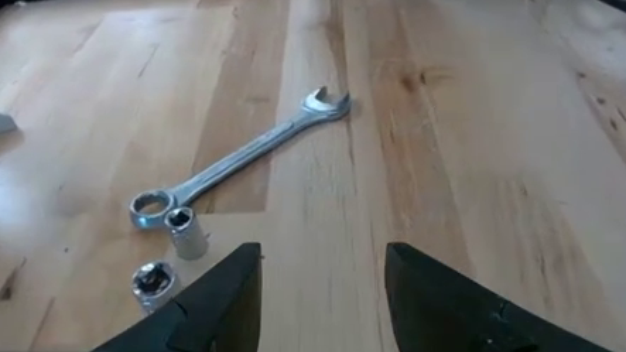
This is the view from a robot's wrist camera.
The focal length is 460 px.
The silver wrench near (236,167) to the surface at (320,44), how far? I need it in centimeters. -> 14.0
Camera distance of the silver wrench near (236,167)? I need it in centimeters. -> 23.8
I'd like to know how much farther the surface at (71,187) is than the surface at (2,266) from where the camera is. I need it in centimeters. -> 3.8
